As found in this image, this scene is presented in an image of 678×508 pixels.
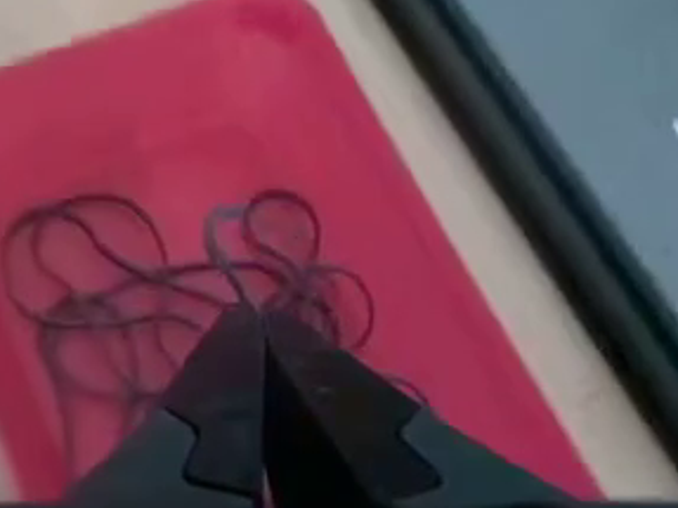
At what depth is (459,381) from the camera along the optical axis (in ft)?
0.755

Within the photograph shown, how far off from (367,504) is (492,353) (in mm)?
151

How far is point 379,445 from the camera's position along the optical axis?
0.233 feet

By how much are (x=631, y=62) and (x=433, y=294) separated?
1395 millimetres

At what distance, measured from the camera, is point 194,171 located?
26.7 centimetres

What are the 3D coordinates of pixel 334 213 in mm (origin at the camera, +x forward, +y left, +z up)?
(255, 3, 13)

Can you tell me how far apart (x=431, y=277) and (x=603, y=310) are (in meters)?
0.089

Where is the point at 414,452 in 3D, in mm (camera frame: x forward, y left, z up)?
(71, -6, -17)

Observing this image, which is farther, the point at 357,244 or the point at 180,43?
the point at 357,244

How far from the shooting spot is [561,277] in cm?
29.1

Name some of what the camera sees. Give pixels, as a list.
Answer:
- thin dark rubber band [235,265]

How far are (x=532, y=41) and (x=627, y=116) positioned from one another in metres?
0.206

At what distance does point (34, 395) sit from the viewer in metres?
0.230

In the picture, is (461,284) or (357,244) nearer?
(461,284)

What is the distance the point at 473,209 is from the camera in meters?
0.294

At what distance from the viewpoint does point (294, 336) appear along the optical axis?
0.097 meters

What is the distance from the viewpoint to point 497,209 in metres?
0.296

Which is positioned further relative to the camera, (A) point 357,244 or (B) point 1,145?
(A) point 357,244
